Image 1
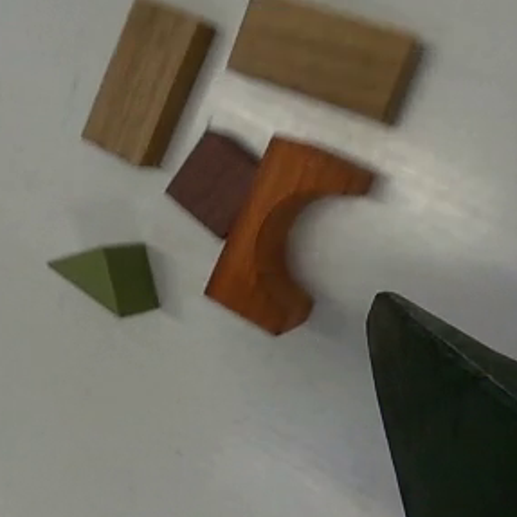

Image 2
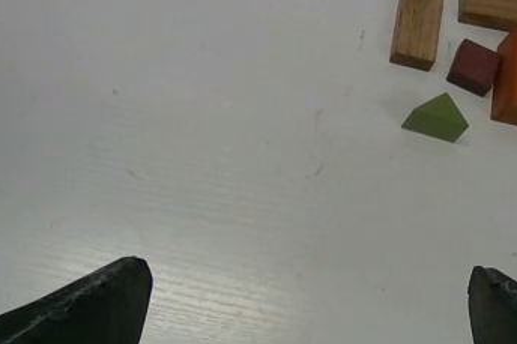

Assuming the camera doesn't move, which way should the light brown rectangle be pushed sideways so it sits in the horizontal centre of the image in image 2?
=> left
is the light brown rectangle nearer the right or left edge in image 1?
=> left
